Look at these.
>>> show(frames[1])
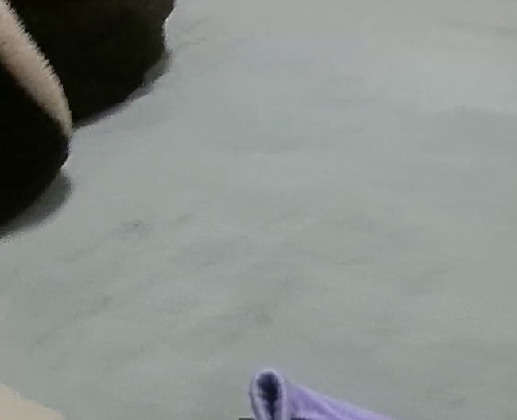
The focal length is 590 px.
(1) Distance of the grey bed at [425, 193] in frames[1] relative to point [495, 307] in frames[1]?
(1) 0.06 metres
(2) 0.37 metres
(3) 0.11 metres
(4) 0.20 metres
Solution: (3)
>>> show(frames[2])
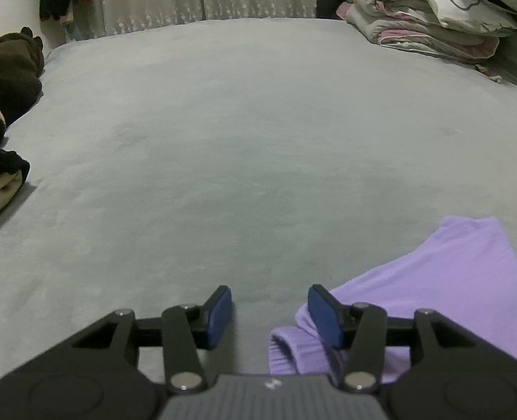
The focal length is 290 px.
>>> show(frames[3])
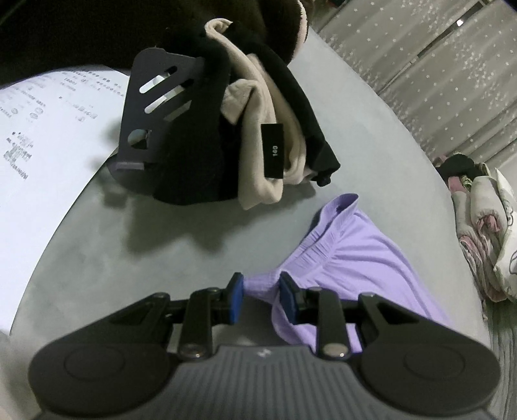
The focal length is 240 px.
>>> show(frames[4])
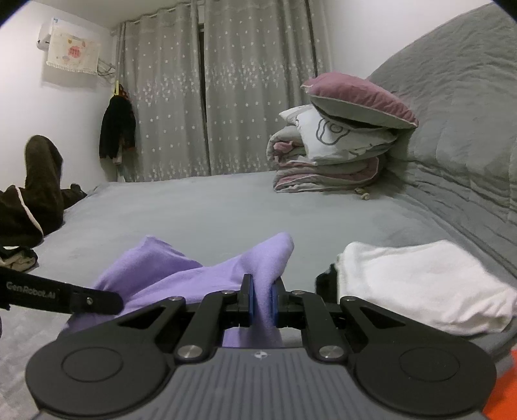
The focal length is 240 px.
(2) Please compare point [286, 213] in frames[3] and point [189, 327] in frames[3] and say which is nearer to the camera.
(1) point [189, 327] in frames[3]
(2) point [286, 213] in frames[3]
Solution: (1)
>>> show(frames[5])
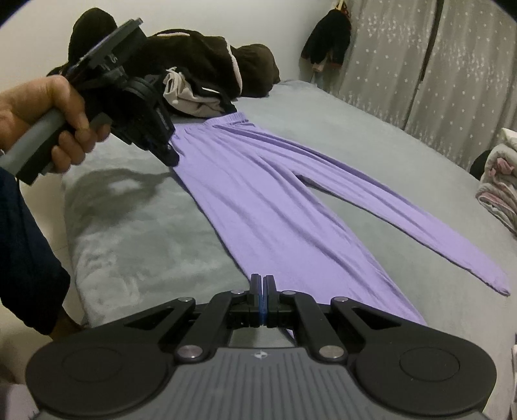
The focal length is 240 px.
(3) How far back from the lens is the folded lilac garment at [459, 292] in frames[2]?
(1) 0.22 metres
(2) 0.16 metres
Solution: (2)
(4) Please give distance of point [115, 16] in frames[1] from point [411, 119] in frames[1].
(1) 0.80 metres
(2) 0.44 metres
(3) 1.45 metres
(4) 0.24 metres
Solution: (4)
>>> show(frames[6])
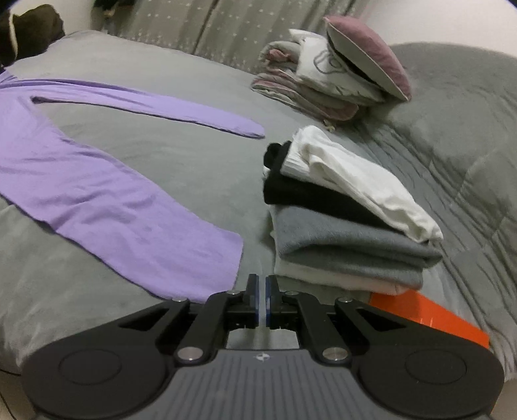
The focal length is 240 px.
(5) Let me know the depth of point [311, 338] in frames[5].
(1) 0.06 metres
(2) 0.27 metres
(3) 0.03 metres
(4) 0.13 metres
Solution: (1)
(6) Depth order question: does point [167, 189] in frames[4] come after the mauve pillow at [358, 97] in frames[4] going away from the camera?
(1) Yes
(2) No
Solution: (1)
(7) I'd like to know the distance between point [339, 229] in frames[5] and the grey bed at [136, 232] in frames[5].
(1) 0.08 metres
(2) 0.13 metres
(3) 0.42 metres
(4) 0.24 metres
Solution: (4)
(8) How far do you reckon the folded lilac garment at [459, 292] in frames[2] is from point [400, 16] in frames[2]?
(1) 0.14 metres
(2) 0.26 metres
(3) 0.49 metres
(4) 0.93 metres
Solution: (4)
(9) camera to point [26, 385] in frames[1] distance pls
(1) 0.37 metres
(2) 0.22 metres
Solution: (2)
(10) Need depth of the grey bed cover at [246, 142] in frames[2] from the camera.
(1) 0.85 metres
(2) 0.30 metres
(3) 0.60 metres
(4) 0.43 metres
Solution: (2)
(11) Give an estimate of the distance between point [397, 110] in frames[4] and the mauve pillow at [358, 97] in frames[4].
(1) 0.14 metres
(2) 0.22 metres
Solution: (1)
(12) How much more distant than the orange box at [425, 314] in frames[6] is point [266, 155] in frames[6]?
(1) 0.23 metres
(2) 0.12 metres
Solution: (2)
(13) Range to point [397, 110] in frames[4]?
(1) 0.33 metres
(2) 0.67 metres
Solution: (2)
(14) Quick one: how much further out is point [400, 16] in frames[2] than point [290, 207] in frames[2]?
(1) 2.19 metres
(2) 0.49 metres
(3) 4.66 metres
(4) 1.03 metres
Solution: (2)
